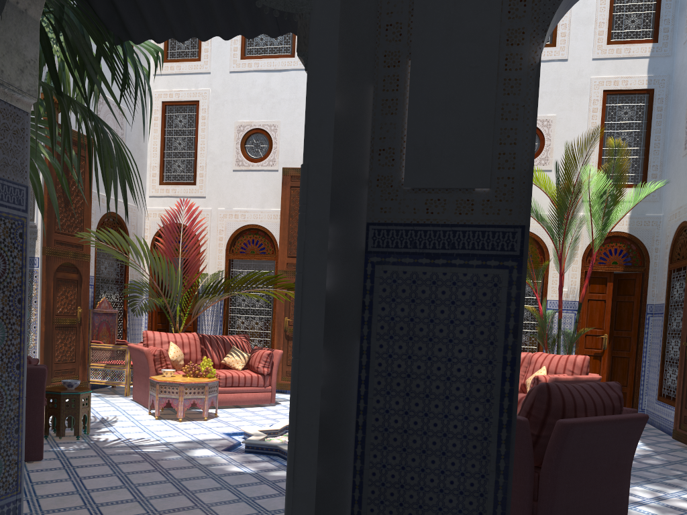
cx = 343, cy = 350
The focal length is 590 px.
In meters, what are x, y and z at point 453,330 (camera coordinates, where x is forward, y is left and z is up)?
(1.78, -0.33, 0.06)

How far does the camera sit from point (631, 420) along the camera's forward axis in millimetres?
2484

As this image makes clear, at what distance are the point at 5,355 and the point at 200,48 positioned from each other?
5.94 m

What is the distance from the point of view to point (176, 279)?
5.78m

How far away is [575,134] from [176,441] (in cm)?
492

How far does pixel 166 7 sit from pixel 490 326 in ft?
6.62

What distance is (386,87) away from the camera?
179 centimetres

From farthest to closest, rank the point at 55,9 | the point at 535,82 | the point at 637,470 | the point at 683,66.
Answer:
1. the point at 683,66
2. the point at 637,470
3. the point at 55,9
4. the point at 535,82

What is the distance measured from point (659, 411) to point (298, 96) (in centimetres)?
499

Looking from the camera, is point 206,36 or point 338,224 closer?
point 338,224

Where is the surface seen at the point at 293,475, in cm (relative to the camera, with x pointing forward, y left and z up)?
(161, 14, -34)

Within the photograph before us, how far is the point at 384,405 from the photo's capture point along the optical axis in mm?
1837

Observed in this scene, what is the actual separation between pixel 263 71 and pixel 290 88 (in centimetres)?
38

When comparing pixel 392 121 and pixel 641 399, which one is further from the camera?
pixel 641 399

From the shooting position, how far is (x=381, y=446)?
1.84 meters

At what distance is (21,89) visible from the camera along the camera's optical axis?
6.44 feet

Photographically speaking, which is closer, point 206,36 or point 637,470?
point 206,36

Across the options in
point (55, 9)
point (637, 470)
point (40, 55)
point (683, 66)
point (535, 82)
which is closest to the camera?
point (535, 82)

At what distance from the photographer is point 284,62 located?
21.6ft

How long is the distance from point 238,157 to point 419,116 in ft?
17.7

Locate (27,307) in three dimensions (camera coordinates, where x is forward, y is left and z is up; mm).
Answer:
(2092, 1126, 153)

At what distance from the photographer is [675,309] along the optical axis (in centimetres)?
555

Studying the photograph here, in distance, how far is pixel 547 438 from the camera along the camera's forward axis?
238 cm
